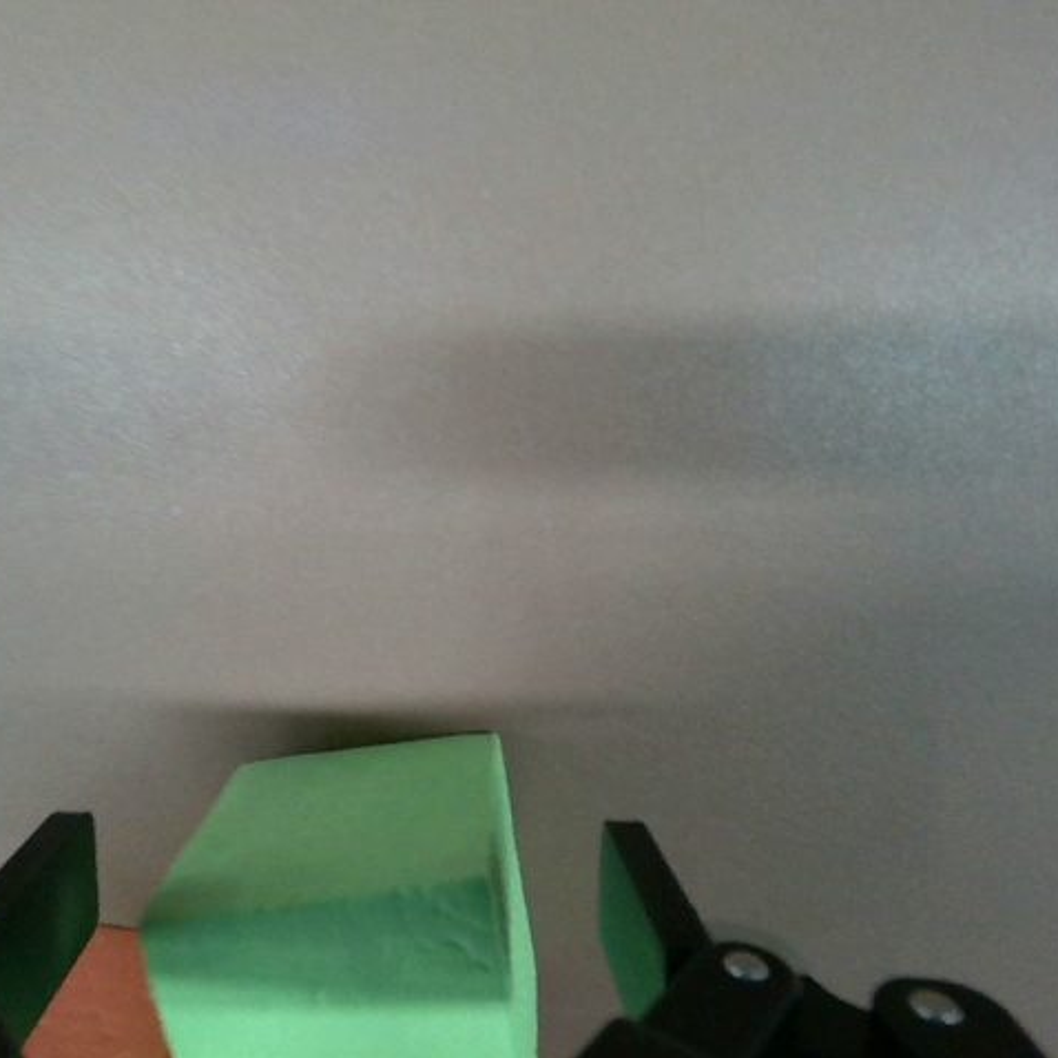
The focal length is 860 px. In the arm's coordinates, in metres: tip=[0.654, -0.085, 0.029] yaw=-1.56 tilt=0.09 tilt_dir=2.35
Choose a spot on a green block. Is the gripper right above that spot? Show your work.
Green block: pixel (355, 908)
Going straight down, the gripper lands at: (349, 864)
Error right in the image ≈ 0.004 m
Error up in the image ≈ 0.008 m, after correcting for the viewing angle (in raw pixels, the point is below the landing spot)
Image right, in the arm's axes = (cos(yaw), sin(yaw)) = (cos(-1.56), sin(-1.56)) = (0.011, -1.000)
Image up, in the arm's axes = (-sin(yaw), cos(yaw)) = (1.000, 0.011)
Move = error right × image right + error up × image up = 0.004 × (0.011, -1.000) + 0.008 × (1.000, 0.011) = (0.008, -0.004) m
Target = tip + move = (0.654, -0.085) + (0.008, -0.004) = (0.662, -0.089) m
Distance to move = √(0.008² + (-0.004)²) = 0.009 m
Lined up (within 0.02 m)? 0.009 < 0.02, so yes
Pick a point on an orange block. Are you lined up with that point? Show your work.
Orange block: pixel (89, 1008)
Going straight down, the gripper lands at: (349, 864)
Error right in the image ≈ -0.058 m
Error up in the image ≈ -0.038 m
Image right, in the arm's axes = (cos(yaw), sin(yaw)) = (cos(-1.56), sin(-1.56)) = (0.011, -1.000)
Image up, in the arm's axes = (-sin(yaw), cos(yaw)) = (1.000, 0.011)
Move = error right × image right + error up × image up = -0.058 × (0.011, -1.000) + (-0.038) × (1.000, 0.011) = (-0.039, 0.058) m
Target = tip + move = (0.654, -0.085) + (-0.039, 0.058) = (0.615, -0.027) m
Distance to move = √((-0.039)² + 0.058²) = 0.070 m
Lined up (within 0.02 m)? 0.070 ≥ 0.02, so no
